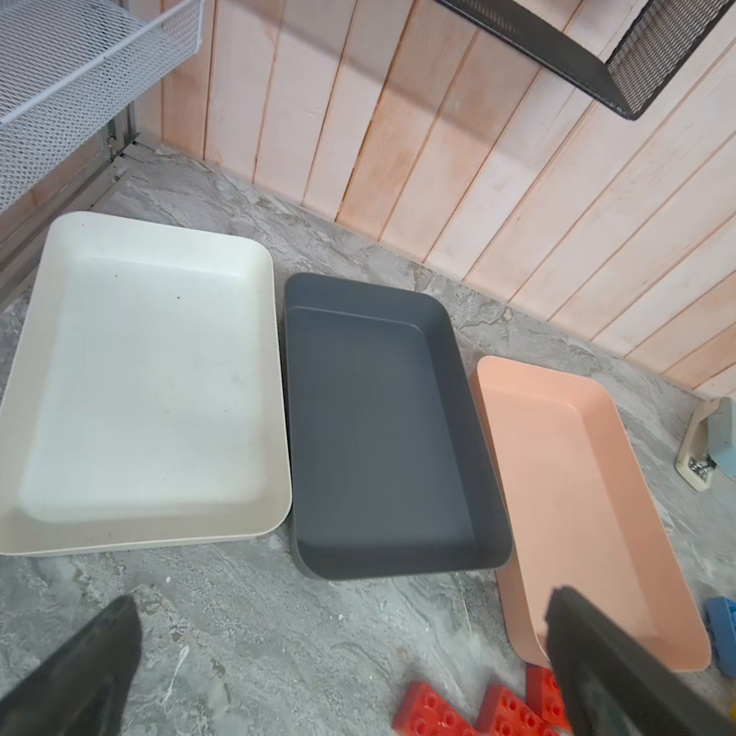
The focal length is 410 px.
Prompt: lateral delta fingertips to the pink tray at 586,527
Report lengths in millimeters. A rough figure will do. Count right as positive.
Response: 251

Prompt: Figure out the three-component gripper-frame offset to the red Lego brick at 505,714. Report lengths in millimeters. A rough figure will do. Count right and up and forward as positive.
Response: 117, -243, 100

Prompt: Which direction and how far sideways to align the fingertips with the white tray at 137,451? Report lengths in millimeters. A rough figure will do. Use signs: + is right.
Response: -154

Prompt: How far across, left or right, is the dark grey tray at 398,499 from the jaws? Report lengths in millimeters. A rough figure will do. Positive means right.
Response: 52

Prompt: If we only count the gripper's forward direction, how far is the dark grey tray at 398,499 from the fingertips? Report lengths in millimeters. A rough figure will do.
Response: 220

